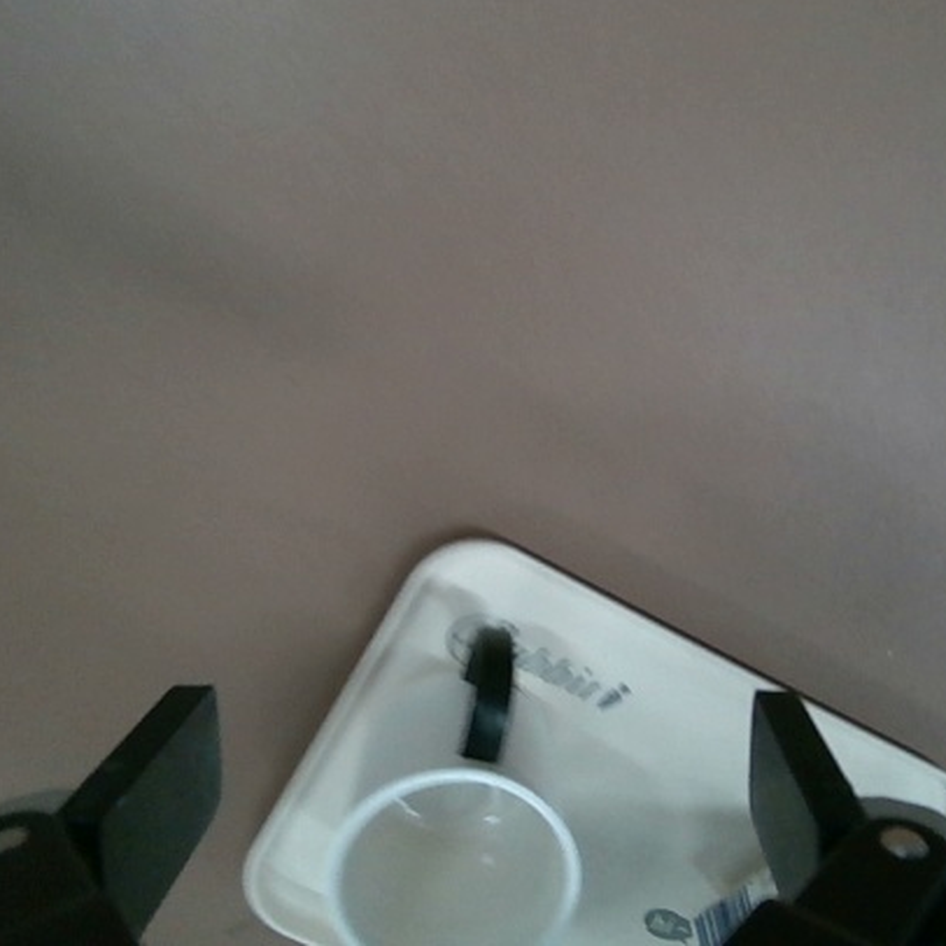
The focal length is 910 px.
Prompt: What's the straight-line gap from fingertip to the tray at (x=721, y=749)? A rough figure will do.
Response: ~297 mm

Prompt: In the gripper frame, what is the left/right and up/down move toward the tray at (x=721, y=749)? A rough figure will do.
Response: right: 95 mm, down: 127 mm

